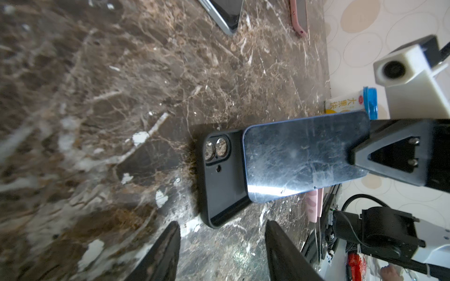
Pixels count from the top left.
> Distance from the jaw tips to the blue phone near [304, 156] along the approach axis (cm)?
7.1
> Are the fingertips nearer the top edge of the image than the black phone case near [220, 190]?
no
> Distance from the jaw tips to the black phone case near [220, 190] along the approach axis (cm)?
4.6
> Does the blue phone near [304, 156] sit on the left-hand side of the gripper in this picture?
no
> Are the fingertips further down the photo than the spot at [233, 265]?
no
